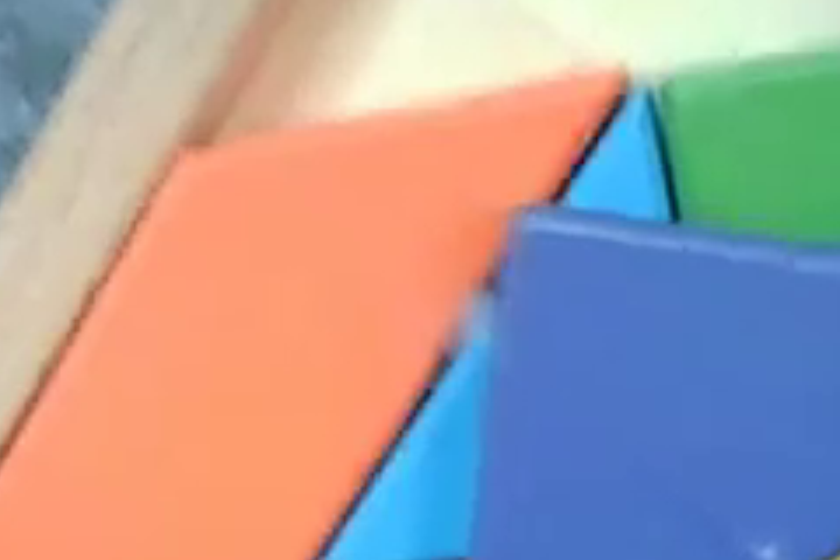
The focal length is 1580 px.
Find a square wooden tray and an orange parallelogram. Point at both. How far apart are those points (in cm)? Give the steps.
Square wooden tray: at (36, 239), depth ≈ 12.3 cm
Orange parallelogram: at (260, 397), depth ≈ 12.4 cm
Offset in the image plane ≈ 2.1 cm
Depth offset = 12.4 - 12.3 = 0.1 cm
Total distance = √(offset in the image plane² + depth offset²) = √(2.1² + 0.1²) = 2.1 cm
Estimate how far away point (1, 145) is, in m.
0.130
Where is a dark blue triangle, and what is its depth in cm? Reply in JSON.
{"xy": [733, 411], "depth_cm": 11.3}
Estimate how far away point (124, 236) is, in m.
0.123
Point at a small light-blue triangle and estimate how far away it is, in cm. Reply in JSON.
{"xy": [425, 477], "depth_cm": 12.5}
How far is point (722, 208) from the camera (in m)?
0.117
